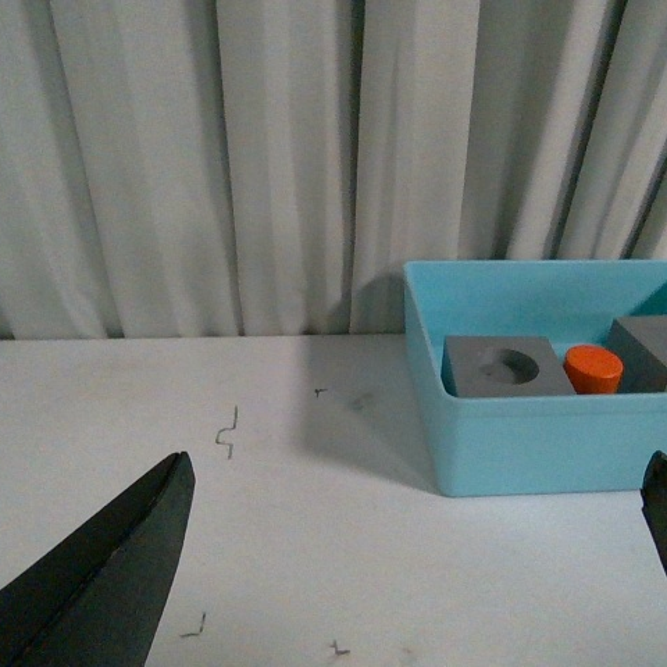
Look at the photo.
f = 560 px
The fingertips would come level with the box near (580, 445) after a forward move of 23.2 centimetres.
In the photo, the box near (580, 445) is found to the right of the gripper.
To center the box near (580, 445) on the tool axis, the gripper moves 15.3 centimetres to the right and 19.6 centimetres down.
